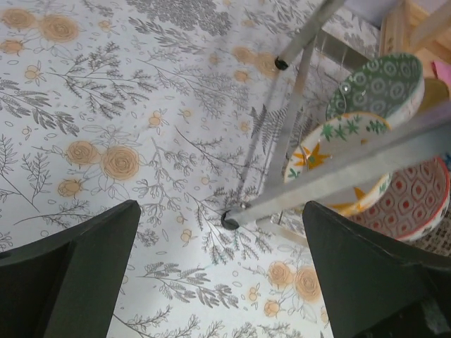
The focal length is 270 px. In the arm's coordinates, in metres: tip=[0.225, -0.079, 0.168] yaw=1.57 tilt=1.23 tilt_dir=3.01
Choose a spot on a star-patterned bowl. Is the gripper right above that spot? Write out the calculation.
Star-patterned bowl: pixel (331, 151)
Where the gripper would land: (171, 236)
Error right in the picture ≈ 0.169 m
Error up in the picture ≈ 0.097 m
Picture right, in the arm's axes = (cos(yaw), sin(yaw)) = (cos(1.57), sin(1.57)) = (0.001, 1.000)
Picture up, in the arm's axes = (-sin(yaw), cos(yaw)) = (-1.000, 0.001)
Move = error right * picture right + error up * picture up = 0.169 * (0.001, 1.000) + 0.097 * (-1.000, 0.001) = (-0.097, 0.169) m
Goal = tip + move = (0.225, -0.079) + (-0.097, 0.169) = (0.128, 0.090) m
Length of the move = sqrt((-0.097)^2 + 0.169^2) = 0.195 m
Lined up (within 0.02 m)? 0.195 >= 0.02, so no
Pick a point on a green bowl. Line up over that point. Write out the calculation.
Green bowl: pixel (384, 87)
Where the gripper would land: (171, 236)
Error right in the picture ≈ 0.252 m
Error up in the picture ≈ 0.191 m
Picture right, in the arm's axes = (cos(yaw), sin(yaw)) = (cos(1.57), sin(1.57)) = (0.001, 1.000)
Picture up, in the arm's axes = (-sin(yaw), cos(yaw)) = (-1.000, 0.001)
Move = error right * picture right + error up * picture up = 0.252 * (0.001, 1.000) + 0.191 * (-1.000, 0.001) = (-0.191, 0.252) m
Goal = tip + move = (0.225, -0.079) + (-0.191, 0.252) = (0.034, 0.173) m
Length of the move = sqrt((-0.191)^2 + 0.252^2) = 0.316 m
Lined up before moving (within 0.02 m)? 0.316 >= 0.02, so no
